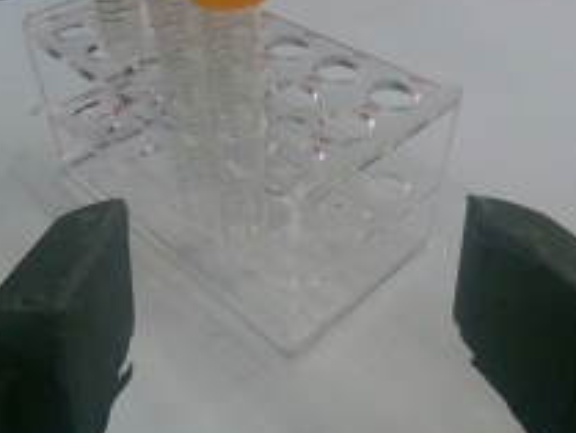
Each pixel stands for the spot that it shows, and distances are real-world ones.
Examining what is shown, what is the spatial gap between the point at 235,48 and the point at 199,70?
22 millimetres

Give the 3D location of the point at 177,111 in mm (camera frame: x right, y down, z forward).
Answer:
(-36, -34, 196)

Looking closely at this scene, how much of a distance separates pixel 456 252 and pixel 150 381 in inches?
5.20

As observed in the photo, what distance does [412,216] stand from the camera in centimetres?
25.0

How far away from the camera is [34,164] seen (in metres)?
0.289

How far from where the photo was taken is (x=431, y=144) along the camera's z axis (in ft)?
0.982

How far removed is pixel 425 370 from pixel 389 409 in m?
0.021

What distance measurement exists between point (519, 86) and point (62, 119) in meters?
0.246

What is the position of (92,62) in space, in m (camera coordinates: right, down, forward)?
(-0.073, -0.057, 0.221)

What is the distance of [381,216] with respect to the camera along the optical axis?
8.52 inches

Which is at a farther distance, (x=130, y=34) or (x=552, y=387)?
(x=130, y=34)

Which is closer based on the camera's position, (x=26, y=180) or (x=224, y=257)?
(x=224, y=257)

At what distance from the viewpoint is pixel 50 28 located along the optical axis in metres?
0.237

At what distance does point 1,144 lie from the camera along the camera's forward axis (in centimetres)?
30.0

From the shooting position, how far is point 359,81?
0.211 m

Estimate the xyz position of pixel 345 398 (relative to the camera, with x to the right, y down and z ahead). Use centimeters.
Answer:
(1.9, 6.1, 19.8)

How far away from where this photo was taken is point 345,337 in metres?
0.216

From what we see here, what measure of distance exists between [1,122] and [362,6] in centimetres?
24.7

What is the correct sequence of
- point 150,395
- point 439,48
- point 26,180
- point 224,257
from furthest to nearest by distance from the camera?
point 439,48 → point 26,180 → point 224,257 → point 150,395

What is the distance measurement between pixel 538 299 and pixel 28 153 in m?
0.273

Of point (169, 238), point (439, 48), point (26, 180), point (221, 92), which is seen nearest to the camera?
point (221, 92)

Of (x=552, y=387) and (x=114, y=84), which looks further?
(x=114, y=84)

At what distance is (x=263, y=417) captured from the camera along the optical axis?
19.2cm
